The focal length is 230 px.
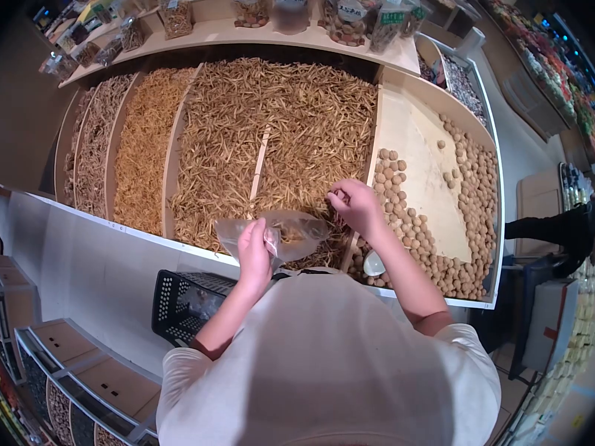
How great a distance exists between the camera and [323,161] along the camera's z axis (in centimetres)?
59.7

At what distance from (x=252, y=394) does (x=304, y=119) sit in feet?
1.972

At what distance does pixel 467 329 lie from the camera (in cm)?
27.8

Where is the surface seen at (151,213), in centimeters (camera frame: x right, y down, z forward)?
(-52.4, -3.8, 69.7)

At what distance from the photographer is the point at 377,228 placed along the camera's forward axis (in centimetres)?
42.0

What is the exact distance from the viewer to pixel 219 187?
61.5 centimetres

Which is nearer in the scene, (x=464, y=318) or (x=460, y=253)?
(x=460, y=253)

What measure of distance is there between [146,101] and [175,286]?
100.5 cm

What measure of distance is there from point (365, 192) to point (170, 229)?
2.050 ft

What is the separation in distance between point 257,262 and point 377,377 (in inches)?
10.87

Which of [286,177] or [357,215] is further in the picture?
[286,177]

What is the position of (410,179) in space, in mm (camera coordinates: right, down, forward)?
(381, -148, 690)

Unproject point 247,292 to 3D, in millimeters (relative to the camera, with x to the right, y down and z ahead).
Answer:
(-93, 127, 398)

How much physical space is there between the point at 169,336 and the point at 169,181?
849mm

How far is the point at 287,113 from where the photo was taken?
0.569 meters

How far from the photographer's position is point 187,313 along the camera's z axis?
4.054 ft

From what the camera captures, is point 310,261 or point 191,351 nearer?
point 191,351

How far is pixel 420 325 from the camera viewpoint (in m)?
0.399

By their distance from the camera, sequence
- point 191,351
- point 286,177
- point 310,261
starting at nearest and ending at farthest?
1. point 191,351
2. point 286,177
3. point 310,261

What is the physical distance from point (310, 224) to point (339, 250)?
0.164m

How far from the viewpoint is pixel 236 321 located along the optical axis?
388 millimetres

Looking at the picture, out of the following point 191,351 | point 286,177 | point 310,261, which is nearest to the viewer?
point 191,351

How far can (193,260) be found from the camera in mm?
1470
